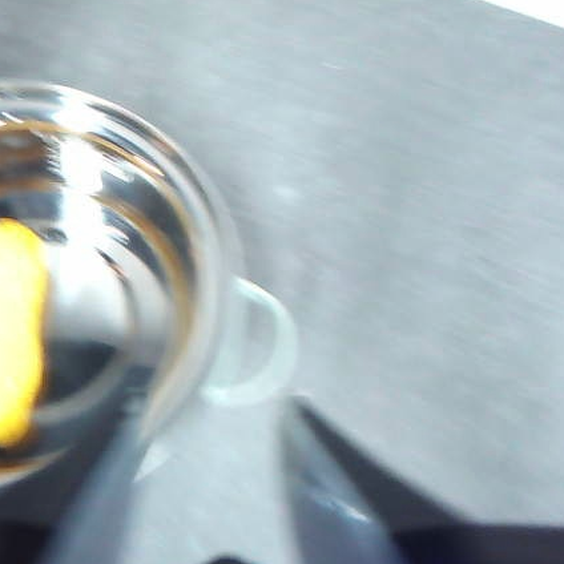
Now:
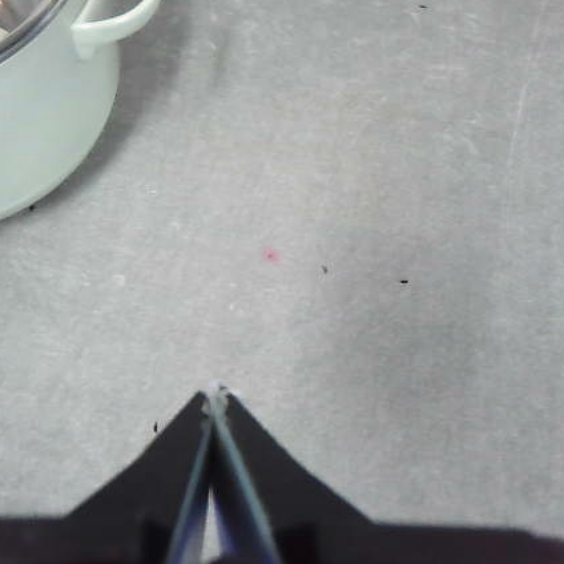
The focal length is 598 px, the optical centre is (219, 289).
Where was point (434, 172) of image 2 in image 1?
[491, 439]
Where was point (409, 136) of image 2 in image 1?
[471, 399]
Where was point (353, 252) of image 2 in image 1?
hidden
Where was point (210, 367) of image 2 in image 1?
out of view
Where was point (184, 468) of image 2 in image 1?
on the gripper
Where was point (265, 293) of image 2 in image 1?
hidden
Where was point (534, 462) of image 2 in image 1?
out of view
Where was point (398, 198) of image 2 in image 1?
[458, 466]
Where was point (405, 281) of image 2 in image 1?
hidden
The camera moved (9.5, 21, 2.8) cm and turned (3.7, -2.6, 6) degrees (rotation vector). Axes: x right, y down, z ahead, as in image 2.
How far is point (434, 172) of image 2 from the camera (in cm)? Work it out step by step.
Match in image 1: (491, 439)
Lens distortion: small
Corrected for the turn = (491, 439) rotated by (-3.7, 2.6, -6) degrees = (546, 453)
Shift in y = 453 - 172 = 281 px
Pixels from centre = 453 - 289 = 164 px
Depth = (focal length * move down - pixels from centre * move ahead) / shift = (598 * 21 - 164 * 2.8) / 281 = (12558 - 459.2) / 281 = 12098.8 / 281 = 43.1 cm
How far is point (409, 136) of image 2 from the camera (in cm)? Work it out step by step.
Match in image 1: (471, 399)
Lens distortion: small
Corrected for the turn = (471, 399) rotated by (-3.7, 2.6, -6) degrees = (520, 413)
Shift in y = 413 - 136 = 277 px
Pixels from centre = 413 - 289 = 124 px
Depth = (focal length * move down - pixels from centre * move ahead) / shift = (598 * 21 - 124 * 2.8) / 277 = (12558 - 347.2) / 277 = 12210.8 / 277 = 44.1 cm
